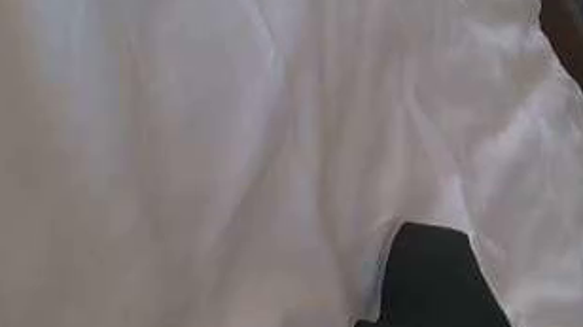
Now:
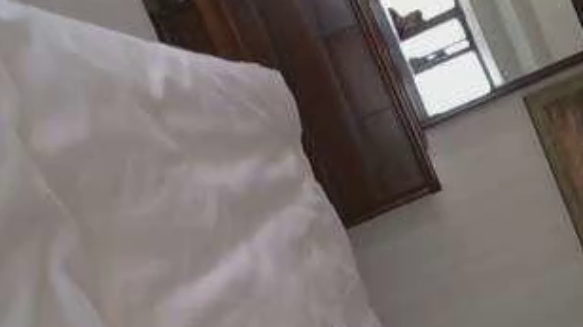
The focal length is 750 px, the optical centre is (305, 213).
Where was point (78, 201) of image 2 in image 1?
[412, 35]
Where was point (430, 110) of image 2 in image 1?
out of view
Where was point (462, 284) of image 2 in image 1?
out of view
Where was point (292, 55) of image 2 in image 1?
out of view
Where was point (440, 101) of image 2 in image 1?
out of view
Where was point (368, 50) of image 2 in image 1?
out of view
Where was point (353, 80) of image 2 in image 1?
out of view
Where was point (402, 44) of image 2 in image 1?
out of view
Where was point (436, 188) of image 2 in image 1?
out of view
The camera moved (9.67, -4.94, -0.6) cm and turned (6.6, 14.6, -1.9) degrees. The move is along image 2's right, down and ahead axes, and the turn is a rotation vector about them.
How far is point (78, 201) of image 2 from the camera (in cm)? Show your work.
Match in image 1: (412, 35)
Lens distortion: small
Without the rotation = (412, 35) rotated by (-6.6, -14.6, 1.9) degrees = (224, 126)
Disparity in x = 224 − 78 = 146 px
Pixels from centre = 224 − 305 = -81 px
Depth = (focal length × move right − pixels from centre × move ahead) ÷ disparity = (750 × 9.67 − (-81) × (-0.6)) ÷ 146 = (7252.5 − 48.6) ÷ 146 = 7203.9 ÷ 146 = 49.3 cm
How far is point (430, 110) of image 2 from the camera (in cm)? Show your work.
Match in image 1: out of view, so can't triangulate
Estimated depth ≈ 340.8 cm
